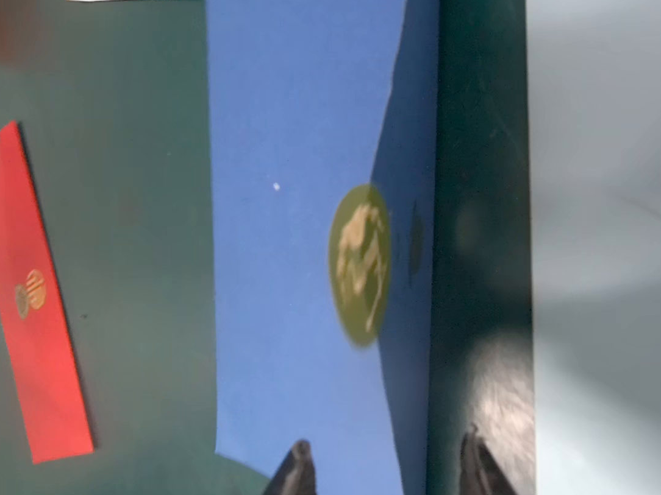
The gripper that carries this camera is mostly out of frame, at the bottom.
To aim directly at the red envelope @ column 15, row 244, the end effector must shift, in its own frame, down.
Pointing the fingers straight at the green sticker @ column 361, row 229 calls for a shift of 0.4 centimetres left and 5.0 centimetres up.
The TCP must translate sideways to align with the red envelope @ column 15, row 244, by 27.4 centimetres left.
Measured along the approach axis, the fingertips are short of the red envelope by 20.7 centimetres.
